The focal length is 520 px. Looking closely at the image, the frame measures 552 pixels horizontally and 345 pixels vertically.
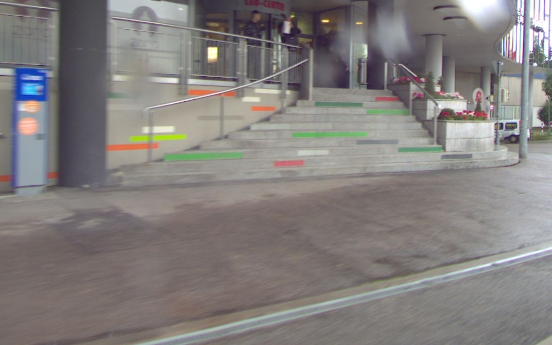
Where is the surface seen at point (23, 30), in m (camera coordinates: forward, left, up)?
(9.97, 5.00, 2.69)

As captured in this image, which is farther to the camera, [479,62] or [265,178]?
[479,62]

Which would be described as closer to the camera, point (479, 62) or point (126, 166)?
point (126, 166)

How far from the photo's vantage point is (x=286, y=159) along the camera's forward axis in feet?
34.5

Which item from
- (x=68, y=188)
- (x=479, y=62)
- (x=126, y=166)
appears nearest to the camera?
(x=68, y=188)

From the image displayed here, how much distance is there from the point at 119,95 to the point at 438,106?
821cm

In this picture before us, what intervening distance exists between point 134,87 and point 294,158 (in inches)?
135

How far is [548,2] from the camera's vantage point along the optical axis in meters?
43.8

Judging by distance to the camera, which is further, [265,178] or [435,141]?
[435,141]

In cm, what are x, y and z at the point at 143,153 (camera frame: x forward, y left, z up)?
(966, 248, 34)

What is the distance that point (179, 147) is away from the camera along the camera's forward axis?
1020 cm

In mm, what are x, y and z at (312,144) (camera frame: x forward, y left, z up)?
(11421, -813, 601)

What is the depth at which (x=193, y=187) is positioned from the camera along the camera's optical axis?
8860mm

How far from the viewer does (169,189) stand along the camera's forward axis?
862 centimetres

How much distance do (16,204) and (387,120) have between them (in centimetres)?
897

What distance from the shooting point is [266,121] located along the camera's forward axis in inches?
452

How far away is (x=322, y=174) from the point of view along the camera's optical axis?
1051 centimetres

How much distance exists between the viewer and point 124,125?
9.30 metres

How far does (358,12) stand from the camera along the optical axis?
19808 mm

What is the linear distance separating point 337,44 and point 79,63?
508 inches

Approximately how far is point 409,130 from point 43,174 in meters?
8.52

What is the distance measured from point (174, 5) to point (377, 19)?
608 cm

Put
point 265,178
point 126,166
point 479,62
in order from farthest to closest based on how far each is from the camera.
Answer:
point 479,62, point 265,178, point 126,166
